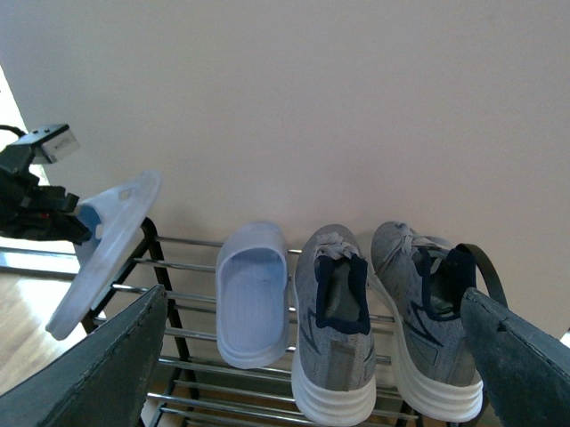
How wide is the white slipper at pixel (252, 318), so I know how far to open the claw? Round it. Roughly 8 cm.
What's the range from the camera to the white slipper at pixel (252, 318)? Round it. Roughly 39 cm.
